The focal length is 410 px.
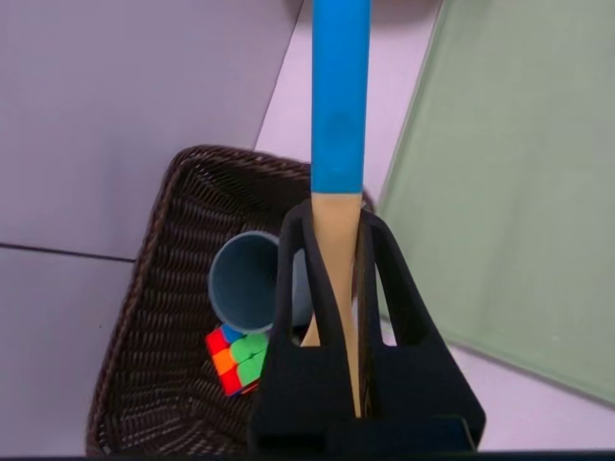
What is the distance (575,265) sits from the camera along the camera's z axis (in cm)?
30.4

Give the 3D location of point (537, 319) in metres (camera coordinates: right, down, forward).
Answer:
(0.174, 0.067, 0.309)

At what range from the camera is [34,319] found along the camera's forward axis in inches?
12.08

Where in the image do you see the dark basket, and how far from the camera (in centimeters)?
[165, 255], 37.5 centimeters

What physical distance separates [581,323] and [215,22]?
38.8cm

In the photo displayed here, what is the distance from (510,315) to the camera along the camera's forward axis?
1.045 feet

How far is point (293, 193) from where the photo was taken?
344mm

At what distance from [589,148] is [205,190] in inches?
12.58

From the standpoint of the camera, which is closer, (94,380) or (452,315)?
(452,315)

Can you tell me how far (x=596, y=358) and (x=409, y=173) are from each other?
0.20 m

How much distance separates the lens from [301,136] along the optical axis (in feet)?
1.45

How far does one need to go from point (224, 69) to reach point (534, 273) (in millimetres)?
328

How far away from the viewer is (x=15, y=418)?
0.32 metres

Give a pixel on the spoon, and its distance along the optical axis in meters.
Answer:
[339,116], 0.103 meters

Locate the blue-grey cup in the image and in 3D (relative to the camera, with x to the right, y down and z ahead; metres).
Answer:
[242, 279], at (-0.053, 0.040, 0.336)

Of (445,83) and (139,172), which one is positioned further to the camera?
(445,83)

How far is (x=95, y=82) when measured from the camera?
29.7 centimetres

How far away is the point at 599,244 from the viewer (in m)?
0.30

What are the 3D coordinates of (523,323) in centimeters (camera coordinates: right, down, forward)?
(16.5, 7.1, 31.3)

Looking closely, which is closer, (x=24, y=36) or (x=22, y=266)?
(x=24, y=36)
